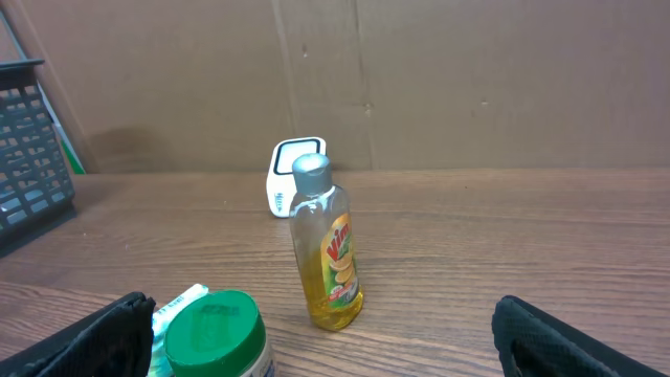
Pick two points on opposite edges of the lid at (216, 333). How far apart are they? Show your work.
True size ≈ 6.7 cm
Endpoints: (166, 333), (265, 333)
Size in pixels = 265 - 166 = 99 px
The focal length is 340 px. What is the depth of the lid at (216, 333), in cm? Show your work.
Distance from the camera = focal length × true size / size in pixels = 340 × 6.7 / 99 = 23.0 cm
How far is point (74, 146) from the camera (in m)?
0.930
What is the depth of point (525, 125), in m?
0.537
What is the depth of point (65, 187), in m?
0.625
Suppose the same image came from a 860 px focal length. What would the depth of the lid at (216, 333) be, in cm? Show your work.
Distance from the camera = focal length × true size / size in pixels = 860 × 6.7 / 99 = 58.2 cm
